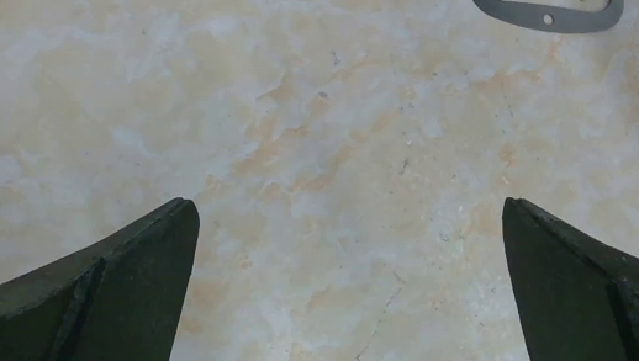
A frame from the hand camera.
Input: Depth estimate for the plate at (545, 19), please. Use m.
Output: Around 0.367 m
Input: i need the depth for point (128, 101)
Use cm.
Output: Around 31.9 cm
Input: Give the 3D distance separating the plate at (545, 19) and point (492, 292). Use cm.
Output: Around 19.7 cm
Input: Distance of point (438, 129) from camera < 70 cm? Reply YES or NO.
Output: YES
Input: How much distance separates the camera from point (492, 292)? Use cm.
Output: Around 34.1 cm
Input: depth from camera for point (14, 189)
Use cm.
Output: Around 30.5 cm
